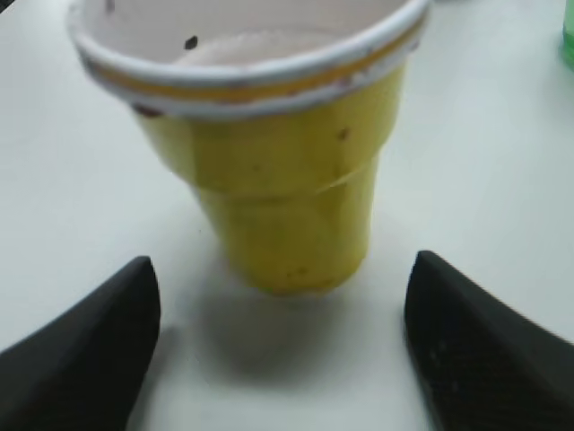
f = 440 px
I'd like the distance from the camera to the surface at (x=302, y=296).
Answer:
135 mm
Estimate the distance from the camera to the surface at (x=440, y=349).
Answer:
100 mm
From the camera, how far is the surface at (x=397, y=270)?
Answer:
137 mm
